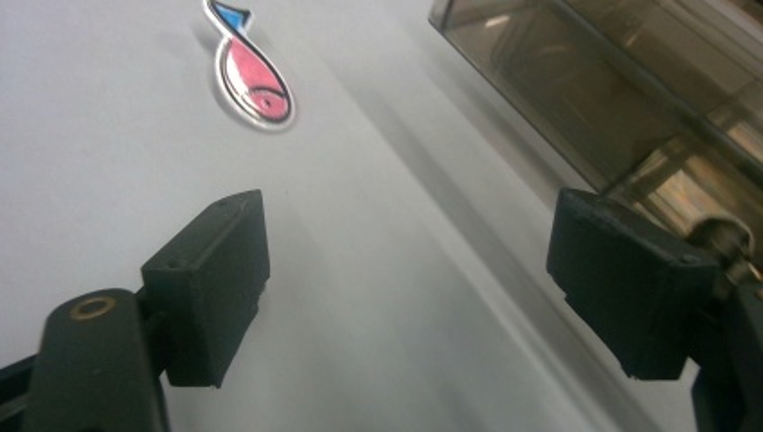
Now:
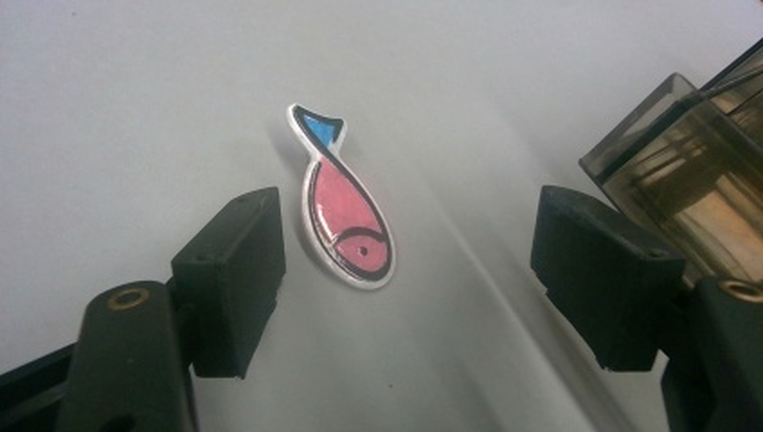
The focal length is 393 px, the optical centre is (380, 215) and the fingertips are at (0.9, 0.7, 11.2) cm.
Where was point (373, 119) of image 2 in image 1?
[282, 21]
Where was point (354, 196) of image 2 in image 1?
[259, 65]
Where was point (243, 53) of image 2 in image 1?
out of view
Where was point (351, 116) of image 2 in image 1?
[261, 14]
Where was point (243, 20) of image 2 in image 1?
out of view
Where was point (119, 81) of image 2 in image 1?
out of view
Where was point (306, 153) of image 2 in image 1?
[219, 34]
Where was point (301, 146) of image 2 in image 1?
[214, 28]
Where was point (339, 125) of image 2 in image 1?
[247, 14]
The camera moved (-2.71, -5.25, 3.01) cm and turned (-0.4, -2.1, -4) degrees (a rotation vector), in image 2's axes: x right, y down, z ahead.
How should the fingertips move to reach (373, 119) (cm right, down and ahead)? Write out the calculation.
In image 1: (282, 21)
Lens distortion: small
With the camera's turn undone = (282, 21) rotated by (0.4, 2.1, 4) degrees = (311, 13)
Disparity in y = 13 - 119 = -106 px
Pixels from centre = 13 - 215 = -202 px
Depth = (focal length · move down - pixels from centre · move ahead) / disparity = (393 · (-5.25) - (-202) · 3.01) / (-106) = (-2063.25 - (-608.02)) / (-106) = -1455.23 / (-106) = 13.7 cm
Right of the camera = (x - centre x) · depth / focal length = (373 - 380) · 13.7 / 393 = -0.2 cm
Down from the camera = (y - centre y) · depth / focal length = (119 - 215) · 13.7 / 393 = -3.3 cm
Offset = (right, down, depth) - fingertips = (-0.2, -3.3, 13.7) - (0.9, 0.7, 11.2) = (-1.1, -4.0, 2.5) cm
Between the fingers? no
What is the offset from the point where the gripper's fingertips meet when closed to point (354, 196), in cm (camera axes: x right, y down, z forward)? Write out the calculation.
In image 1: (259, 65)
Lens distortion: small
With the camera's turn undone = (259, 65) rotated by (0.4, 2.1, 4) degrees = (285, 56)
Disparity in y = 56 - 196 = -140 px
Pixels from centre = 56 - 215 = -159 px
Depth = (focal length · move down - pixels from centre · move ahead) / disparity = (393 · (-5.25) - (-159) · 3.01) / (-140) = (-2063.25 - (-478.59)) / (-140) = -1584.66 / (-140) = 11.3 cm
Right of the camera = (x - centre x) · depth / focal length = (354 - 380) · 11.3 / 393 = -0.7 cm
Down from the camera = (y - centre y) · depth / focal length = (196 - 215) · 11.3 / 393 = -0.5 cm
Offset = (right, down, depth) - fingertips = (-0.7, -0.5, 11.3) - (0.9, 0.7, 11.2) = (-1.6, -1.2, 0.1) cm
Between the fingers? maybe
